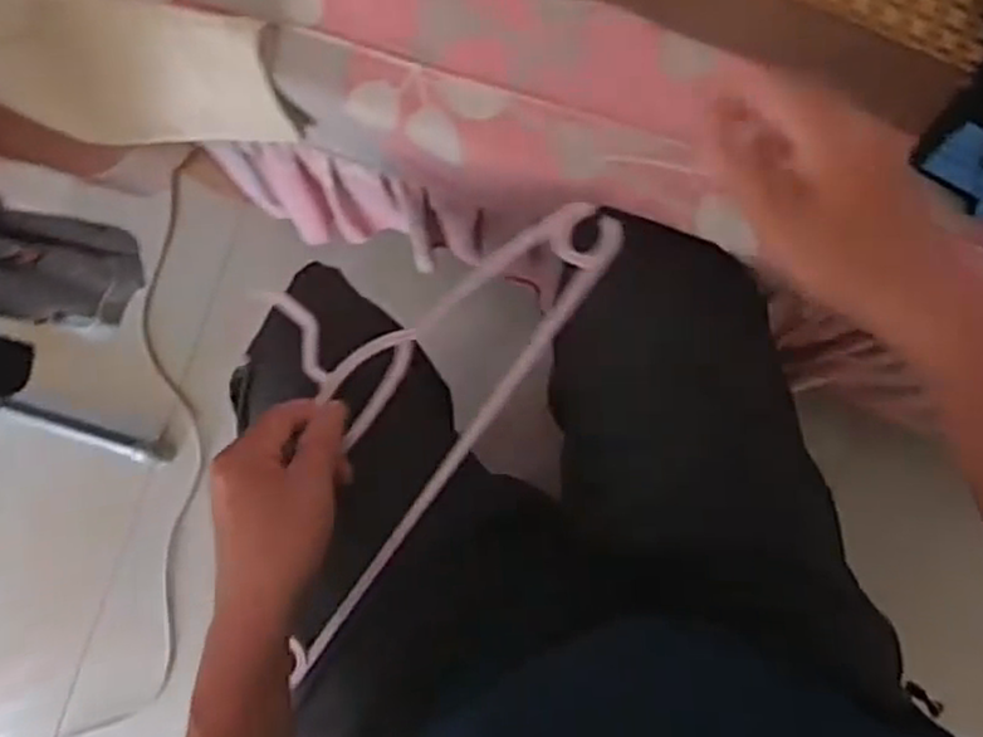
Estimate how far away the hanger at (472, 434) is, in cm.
56.7
